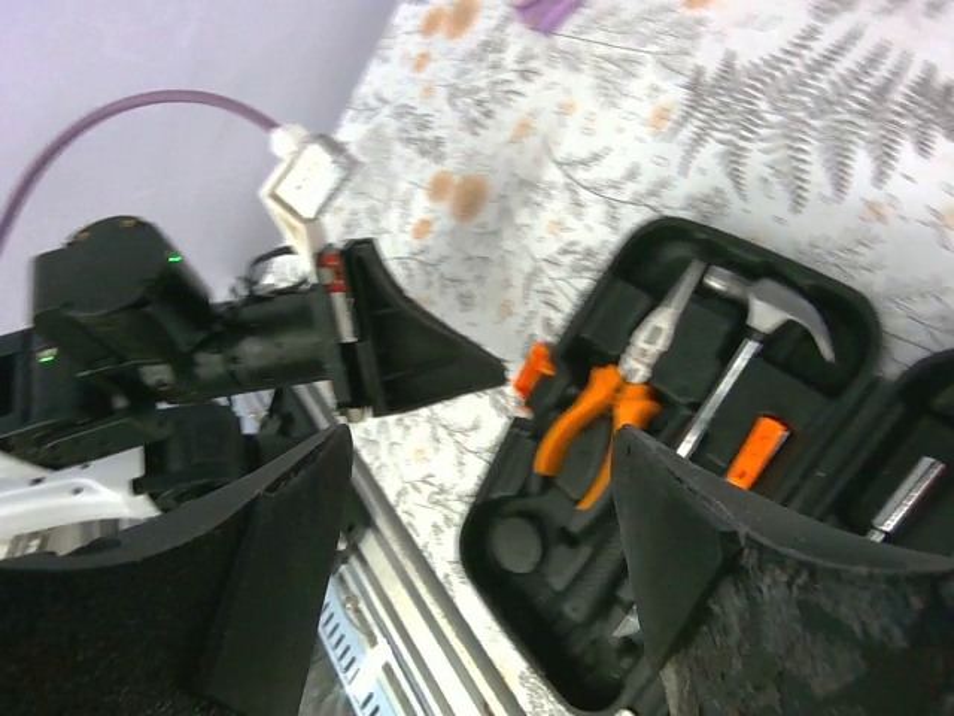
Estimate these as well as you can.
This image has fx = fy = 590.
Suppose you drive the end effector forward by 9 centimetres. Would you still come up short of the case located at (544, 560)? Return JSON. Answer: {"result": false}
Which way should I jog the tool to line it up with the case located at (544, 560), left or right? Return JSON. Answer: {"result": "right"}
